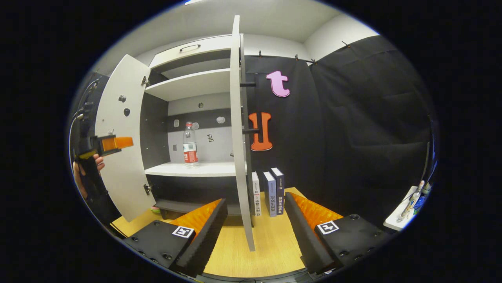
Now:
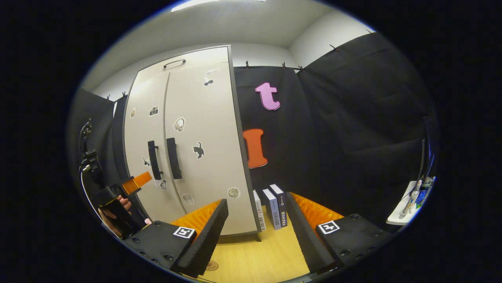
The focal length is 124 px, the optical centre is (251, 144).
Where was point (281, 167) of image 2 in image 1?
[285, 153]
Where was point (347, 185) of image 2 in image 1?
[349, 180]
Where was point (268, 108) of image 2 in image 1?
[278, 95]
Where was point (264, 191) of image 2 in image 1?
[264, 173]
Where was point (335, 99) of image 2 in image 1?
[344, 92]
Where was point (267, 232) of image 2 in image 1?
[262, 218]
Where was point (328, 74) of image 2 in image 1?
[339, 67]
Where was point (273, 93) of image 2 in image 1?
[283, 81]
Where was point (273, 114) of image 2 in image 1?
[282, 101]
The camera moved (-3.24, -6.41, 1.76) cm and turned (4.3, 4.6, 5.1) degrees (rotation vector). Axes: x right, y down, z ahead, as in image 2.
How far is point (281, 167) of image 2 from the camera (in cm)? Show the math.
Same point in image 1: (285, 153)
Lens distortion: small
Without the rotation = (285, 153) rotated by (-4.3, -4.6, -5.1) degrees = (276, 160)
Disparity in y = 160 - 167 = -7 px, too small to triangulate
Depth: about 90.1 cm
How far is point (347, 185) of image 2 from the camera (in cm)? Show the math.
Same point in image 1: (349, 180)
Lens distortion: too large to triangulate
Depth: about 72.6 cm
